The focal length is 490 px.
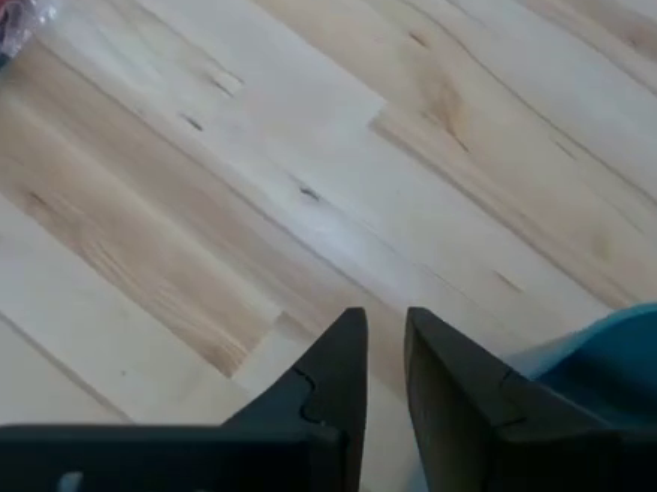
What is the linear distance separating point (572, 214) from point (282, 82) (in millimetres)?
182

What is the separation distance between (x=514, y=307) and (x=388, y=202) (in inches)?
3.45

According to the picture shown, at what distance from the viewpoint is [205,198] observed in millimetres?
262

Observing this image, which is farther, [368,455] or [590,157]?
[590,157]

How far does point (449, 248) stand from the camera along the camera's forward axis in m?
0.262

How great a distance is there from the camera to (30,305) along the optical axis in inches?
9.59

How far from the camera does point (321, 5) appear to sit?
295 mm

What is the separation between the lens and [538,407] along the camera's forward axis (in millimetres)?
63

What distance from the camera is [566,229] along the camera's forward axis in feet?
0.881

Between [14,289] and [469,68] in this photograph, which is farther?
[469,68]

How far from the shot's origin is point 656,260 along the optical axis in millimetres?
266

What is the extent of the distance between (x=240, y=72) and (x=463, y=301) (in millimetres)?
181

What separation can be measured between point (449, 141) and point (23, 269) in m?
0.239

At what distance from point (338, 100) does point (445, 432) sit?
233 mm

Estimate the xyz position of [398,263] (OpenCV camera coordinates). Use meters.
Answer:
(0.038, 0.010, 0.259)

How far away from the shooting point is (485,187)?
10.71 inches

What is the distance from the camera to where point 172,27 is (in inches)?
11.25

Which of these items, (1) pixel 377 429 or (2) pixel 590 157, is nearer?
(1) pixel 377 429

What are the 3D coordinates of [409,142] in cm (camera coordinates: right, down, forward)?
(4.6, -5.9, 27.6)

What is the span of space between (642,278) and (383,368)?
0.504 ft

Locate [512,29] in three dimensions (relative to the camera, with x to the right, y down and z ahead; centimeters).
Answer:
(11.4, -13.5, 29.7)
